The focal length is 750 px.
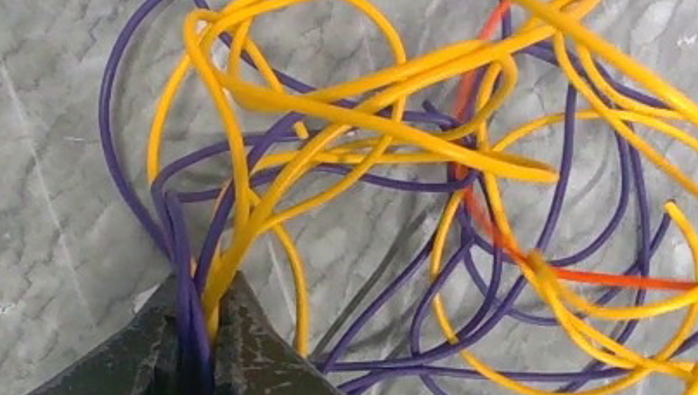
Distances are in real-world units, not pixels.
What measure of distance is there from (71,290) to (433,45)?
9.4 cm

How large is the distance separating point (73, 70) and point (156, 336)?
59 mm

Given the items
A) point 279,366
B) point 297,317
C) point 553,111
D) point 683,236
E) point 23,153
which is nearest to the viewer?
point 279,366

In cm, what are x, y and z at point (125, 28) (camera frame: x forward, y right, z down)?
(13.8, -4.2, -3.2)

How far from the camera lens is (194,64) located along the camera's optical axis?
13.9 cm

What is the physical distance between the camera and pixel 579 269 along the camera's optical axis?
19.7 centimetres

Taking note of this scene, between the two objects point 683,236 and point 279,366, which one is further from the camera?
point 683,236

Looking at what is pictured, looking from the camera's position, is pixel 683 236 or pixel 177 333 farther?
pixel 683 236

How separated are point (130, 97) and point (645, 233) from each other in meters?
0.137

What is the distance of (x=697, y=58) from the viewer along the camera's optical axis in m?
0.208

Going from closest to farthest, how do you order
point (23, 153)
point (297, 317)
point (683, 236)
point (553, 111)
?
point (23, 153) → point (297, 317) → point (553, 111) → point (683, 236)

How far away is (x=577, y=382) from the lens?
0.661ft

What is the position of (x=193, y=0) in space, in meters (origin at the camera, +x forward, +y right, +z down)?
(0.143, -0.031, -0.038)

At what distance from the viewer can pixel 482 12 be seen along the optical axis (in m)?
0.175

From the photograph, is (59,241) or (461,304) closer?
(59,241)

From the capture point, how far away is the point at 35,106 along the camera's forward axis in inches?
5.18

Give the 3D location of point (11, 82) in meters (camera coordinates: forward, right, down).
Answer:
(0.129, -0.062, -0.021)

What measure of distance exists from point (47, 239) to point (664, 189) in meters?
0.156

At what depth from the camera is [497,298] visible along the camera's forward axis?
0.610 feet

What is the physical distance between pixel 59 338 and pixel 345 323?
62 millimetres

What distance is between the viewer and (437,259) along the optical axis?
17.5 cm

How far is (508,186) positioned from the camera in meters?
0.184

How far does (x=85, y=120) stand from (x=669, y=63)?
14.8 cm
